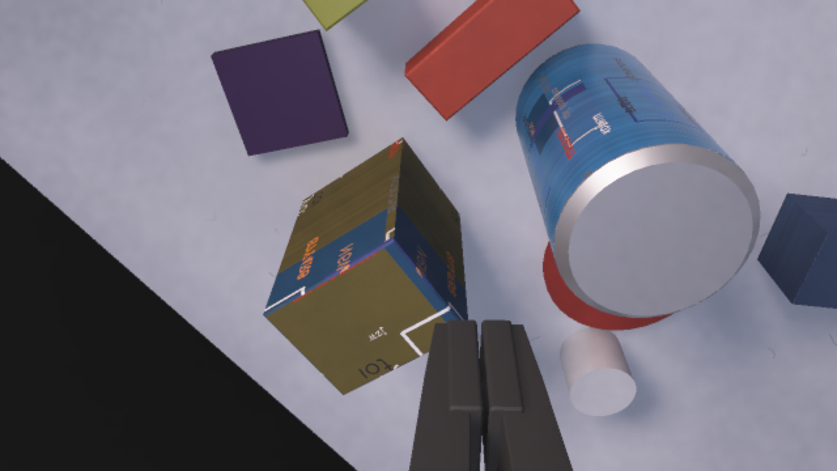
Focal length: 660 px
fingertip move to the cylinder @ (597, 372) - 7.9 cm right; 14.7 cm down; 15.2 cm forward.
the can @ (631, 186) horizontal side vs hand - Right.
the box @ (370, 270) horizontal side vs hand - Left.
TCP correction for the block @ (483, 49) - 1.0 cm right; 2.4 cm up.
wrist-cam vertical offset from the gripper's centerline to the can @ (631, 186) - 1.0 cm up.
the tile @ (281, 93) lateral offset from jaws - 8.2 cm left.
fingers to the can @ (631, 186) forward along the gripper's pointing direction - 6.5 cm.
